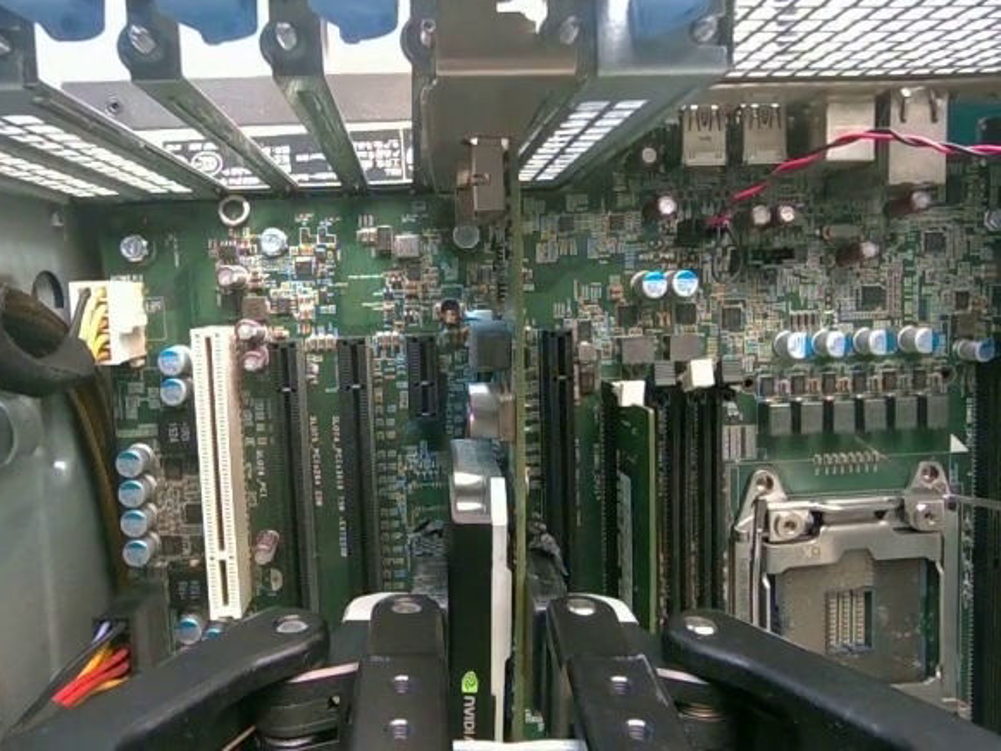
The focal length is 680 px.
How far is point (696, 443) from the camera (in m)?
0.213
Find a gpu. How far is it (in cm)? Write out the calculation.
Location: (483, 545)
Edge pixels: (448, 590), (510, 587)
Size in pixels = √((510 − 448)² + (590 − 587)²) = 62 px
Physical size ≈ 1.2 cm
Depth = focal length × physical size / size in pixels = 680 × 1.2 / 62 = 13.2 cm
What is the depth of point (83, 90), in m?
0.103
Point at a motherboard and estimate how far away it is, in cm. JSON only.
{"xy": [366, 424], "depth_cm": 20.9}
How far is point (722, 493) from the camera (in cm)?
21.5
